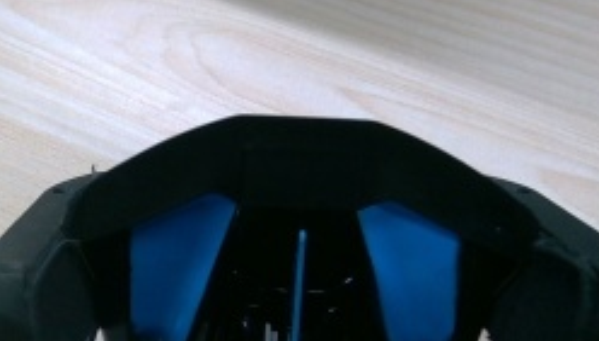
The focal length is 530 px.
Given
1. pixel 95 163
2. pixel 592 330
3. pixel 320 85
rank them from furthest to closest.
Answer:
pixel 320 85
pixel 95 163
pixel 592 330

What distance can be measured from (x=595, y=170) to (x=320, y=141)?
18.5 centimetres

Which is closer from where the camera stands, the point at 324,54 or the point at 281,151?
the point at 281,151

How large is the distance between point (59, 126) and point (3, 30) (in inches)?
2.35

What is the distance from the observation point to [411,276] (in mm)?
85

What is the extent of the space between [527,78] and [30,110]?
215 millimetres

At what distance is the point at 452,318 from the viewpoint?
0.281 feet

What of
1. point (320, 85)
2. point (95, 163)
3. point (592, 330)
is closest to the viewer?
point (592, 330)

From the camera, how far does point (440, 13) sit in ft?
0.83

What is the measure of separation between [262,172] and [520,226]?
0.04 metres

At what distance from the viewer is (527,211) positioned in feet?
0.27

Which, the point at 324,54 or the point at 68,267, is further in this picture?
the point at 324,54

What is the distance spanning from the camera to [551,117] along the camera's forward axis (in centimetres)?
23.5

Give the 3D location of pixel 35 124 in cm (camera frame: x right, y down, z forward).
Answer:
(-10.9, -1.9, 20.5)

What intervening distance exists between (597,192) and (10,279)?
0.22 meters

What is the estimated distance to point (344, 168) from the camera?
3.25 inches

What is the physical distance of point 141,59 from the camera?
0.736 feet

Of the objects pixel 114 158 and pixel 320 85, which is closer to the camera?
pixel 114 158

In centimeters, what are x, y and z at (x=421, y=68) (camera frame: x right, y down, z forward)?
(5.3, -4.5, 23.8)

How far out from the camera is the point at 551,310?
75 millimetres

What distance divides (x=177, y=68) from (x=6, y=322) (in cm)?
17.6

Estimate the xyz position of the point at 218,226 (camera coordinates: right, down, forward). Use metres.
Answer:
(-0.013, 0.009, 0.083)

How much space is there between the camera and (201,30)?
23.5 centimetres
